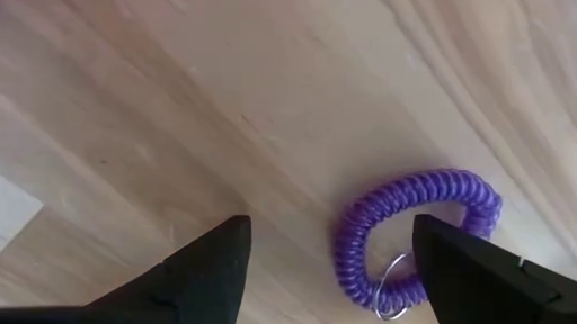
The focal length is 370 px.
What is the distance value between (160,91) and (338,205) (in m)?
0.055

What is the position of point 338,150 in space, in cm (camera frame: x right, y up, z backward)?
(1.3, 0.3, -9.7)

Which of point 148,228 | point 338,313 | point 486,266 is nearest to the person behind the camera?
point 486,266

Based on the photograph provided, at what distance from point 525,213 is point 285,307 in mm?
83

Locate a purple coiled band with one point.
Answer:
(353, 240)

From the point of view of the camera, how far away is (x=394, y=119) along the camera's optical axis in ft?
0.316

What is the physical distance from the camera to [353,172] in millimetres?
100

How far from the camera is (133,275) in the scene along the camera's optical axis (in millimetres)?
101

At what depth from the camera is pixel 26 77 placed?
80 millimetres

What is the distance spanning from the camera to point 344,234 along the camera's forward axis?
104 mm

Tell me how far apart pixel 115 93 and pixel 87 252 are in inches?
1.71

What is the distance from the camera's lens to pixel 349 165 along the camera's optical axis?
9.9cm

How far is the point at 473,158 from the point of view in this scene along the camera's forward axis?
0.104 meters

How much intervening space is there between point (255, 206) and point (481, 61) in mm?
72

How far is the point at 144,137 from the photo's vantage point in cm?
8.9

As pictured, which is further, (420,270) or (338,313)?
(338,313)

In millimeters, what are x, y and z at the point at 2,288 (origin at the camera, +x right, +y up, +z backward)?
(-75, -33, -97)

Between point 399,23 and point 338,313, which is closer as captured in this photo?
point 399,23
